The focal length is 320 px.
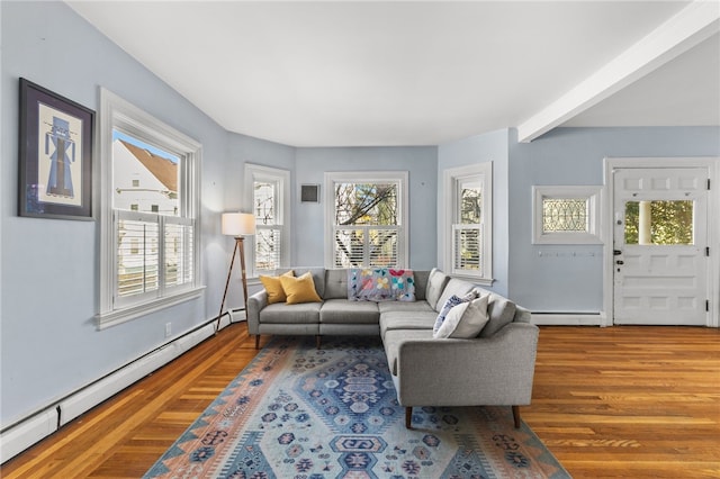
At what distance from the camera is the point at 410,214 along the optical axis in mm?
5066

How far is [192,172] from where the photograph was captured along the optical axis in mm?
3605

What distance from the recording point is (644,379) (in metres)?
2.70

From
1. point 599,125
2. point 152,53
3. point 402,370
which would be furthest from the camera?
point 599,125

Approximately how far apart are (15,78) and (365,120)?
2.98 metres

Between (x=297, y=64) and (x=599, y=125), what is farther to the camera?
(x=599, y=125)

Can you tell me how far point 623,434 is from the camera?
6.42 feet

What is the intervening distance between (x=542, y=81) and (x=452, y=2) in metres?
1.48

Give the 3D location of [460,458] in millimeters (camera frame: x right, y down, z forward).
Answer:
(539, 1172, 1738)

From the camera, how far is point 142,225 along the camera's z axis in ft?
9.20

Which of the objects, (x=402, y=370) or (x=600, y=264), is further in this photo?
(x=600, y=264)

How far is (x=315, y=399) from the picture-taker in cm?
234

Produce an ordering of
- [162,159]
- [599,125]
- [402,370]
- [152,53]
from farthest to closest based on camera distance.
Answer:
[599,125] → [162,159] → [152,53] → [402,370]

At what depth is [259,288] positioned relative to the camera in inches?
185

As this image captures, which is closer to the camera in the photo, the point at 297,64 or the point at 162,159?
the point at 297,64

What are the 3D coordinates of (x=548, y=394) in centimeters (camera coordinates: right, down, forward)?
(142, 116, 244)

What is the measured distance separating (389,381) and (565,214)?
11.0ft

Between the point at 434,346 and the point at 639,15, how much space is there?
2463 mm

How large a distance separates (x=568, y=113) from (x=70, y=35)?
4080 millimetres

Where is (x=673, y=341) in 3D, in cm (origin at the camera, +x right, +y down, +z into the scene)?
(353, 115, 365)

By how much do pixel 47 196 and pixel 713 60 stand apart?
196 inches

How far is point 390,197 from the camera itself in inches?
202

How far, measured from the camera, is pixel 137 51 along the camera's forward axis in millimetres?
2508
